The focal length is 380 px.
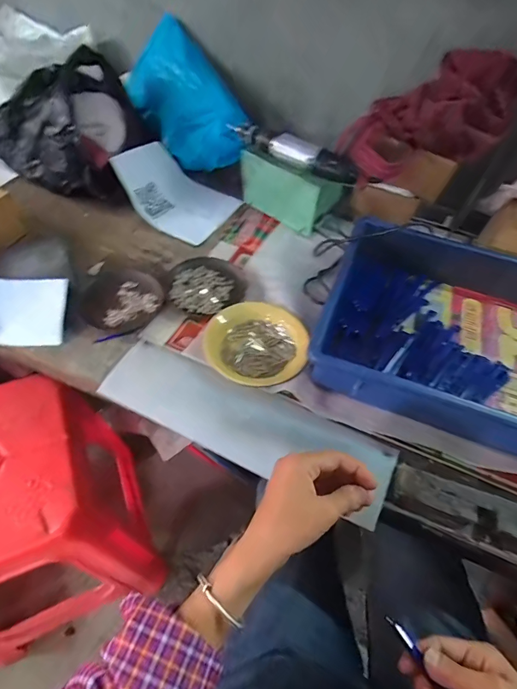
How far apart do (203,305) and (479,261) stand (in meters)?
0.396

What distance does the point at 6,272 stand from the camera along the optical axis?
0.523 metres

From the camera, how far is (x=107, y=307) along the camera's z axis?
513 millimetres

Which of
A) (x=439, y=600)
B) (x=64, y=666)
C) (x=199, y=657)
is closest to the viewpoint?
(x=199, y=657)

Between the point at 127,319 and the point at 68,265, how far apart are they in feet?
0.459

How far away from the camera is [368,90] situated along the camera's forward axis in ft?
2.620

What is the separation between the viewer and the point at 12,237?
0.594m

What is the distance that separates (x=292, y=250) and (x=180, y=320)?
221mm

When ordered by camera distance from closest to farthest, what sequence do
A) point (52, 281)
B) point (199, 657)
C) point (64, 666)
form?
1. point (199, 657)
2. point (52, 281)
3. point (64, 666)

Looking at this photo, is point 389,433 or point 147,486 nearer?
point 389,433

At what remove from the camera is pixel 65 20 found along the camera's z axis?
79.2 centimetres

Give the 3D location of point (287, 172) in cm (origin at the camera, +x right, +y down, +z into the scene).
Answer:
(4.5, -26.3, 58.5)

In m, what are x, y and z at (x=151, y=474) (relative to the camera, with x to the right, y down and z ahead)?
(-0.258, 0.312, 0.919)

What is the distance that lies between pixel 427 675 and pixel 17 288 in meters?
0.594

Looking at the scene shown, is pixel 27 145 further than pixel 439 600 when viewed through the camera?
Yes

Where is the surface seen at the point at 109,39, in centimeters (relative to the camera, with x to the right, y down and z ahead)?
(-30.9, -63.1, 79.1)

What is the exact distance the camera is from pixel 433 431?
44.4 centimetres

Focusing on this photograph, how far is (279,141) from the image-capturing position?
577 millimetres

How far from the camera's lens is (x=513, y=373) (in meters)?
0.499

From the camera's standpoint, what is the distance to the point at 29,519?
0.511 m

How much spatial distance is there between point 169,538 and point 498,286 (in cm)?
84.9

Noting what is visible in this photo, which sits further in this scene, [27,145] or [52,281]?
[27,145]

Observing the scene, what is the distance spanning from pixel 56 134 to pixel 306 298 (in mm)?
433
